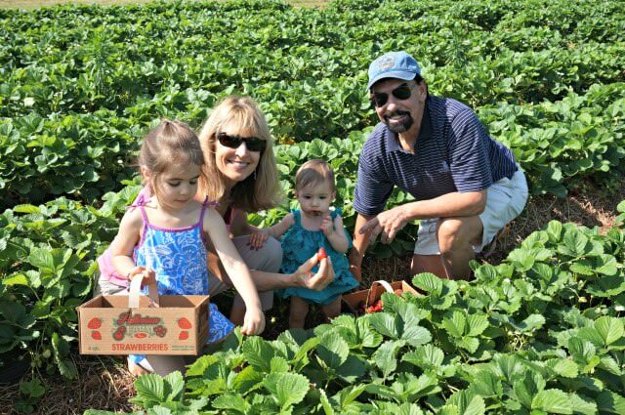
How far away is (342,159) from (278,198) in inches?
47.0

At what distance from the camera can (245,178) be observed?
9.52ft

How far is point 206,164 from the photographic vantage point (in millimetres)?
2797

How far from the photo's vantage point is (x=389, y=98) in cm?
301

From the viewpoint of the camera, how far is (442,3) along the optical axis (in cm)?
1614

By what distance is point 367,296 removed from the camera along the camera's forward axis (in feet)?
10.6

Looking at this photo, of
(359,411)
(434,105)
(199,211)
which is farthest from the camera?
(434,105)

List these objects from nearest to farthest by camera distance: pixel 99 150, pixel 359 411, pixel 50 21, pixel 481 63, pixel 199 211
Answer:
pixel 359 411, pixel 199 211, pixel 99 150, pixel 481 63, pixel 50 21

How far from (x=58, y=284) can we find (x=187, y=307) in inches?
31.3

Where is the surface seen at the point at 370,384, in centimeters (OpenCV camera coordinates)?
(21, 63, 198)

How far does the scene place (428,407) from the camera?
213 cm

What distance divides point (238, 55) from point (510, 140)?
459 centimetres

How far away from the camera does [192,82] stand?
6637mm

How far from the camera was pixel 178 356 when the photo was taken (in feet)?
8.35

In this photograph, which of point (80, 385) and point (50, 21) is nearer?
point (80, 385)

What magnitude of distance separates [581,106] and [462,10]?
9327 millimetres

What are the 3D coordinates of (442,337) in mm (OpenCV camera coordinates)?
(560, 558, 2406)

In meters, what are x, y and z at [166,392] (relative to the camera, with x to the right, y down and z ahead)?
(-0.52, 0.66, 1.99)

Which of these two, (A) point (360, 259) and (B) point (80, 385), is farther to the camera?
(A) point (360, 259)

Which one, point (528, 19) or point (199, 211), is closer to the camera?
point (199, 211)

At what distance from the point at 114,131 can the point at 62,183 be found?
1.95ft

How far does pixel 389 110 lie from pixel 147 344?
172cm

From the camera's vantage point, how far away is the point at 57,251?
2783 millimetres
